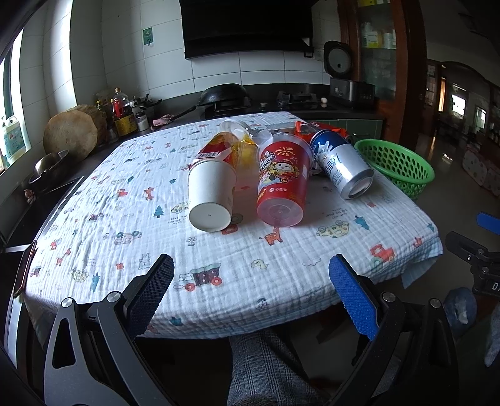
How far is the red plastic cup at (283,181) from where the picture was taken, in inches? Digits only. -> 8.7
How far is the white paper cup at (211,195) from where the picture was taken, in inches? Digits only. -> 8.8
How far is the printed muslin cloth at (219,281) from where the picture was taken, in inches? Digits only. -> 7.5
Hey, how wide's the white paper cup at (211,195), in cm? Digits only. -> 5.5
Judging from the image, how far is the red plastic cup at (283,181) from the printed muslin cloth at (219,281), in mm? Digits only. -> 133
